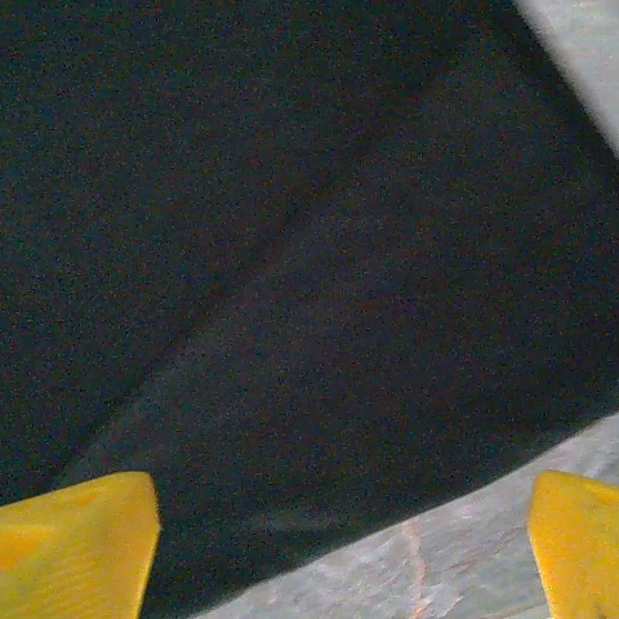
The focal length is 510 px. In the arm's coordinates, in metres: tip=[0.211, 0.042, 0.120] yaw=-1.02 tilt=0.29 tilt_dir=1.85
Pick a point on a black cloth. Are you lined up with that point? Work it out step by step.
Black cloth: pixel (307, 263)
Spot straight below the gripper: (421, 296)
Gap right in the picture: about -0.046 m
Gap up in the picture: about 0.009 m
Picture right, in the arm's axes = (cos(yaw), sin(yaw)) = (cos(-1.02), sin(-1.02)) = (0.523, -0.852)
Picture up, in the arm's axes = (-sin(yaw), cos(yaw)) = (0.852, 0.523)
Move = gap right * picture right + gap up * picture up = -0.046 * (0.523, -0.852) + 0.009 * (0.852, 0.523) = (-0.016, 0.044) m
New position = tip + move = (0.211, 0.042) + (-0.016, 0.044) = (0.195, 0.086) m
Distance to move = sqrt((-0.016)^2 + 0.044^2) = 0.047 m
Lined up (within 0.02 m)? 0.047 >= 0.02, so no
